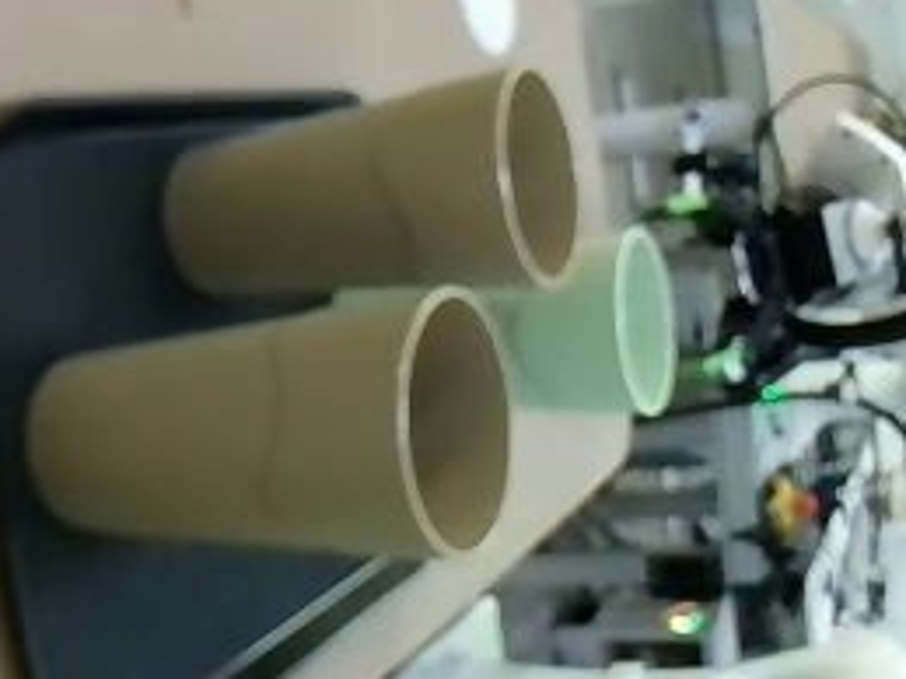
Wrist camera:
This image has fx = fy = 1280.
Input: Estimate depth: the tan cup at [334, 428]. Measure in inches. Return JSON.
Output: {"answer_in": 14.7}
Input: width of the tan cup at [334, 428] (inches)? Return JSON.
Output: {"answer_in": 2.8}
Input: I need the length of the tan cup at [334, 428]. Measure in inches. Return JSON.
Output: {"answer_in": 6.6}
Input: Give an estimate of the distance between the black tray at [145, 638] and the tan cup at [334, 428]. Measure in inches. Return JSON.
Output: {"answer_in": 7.0}
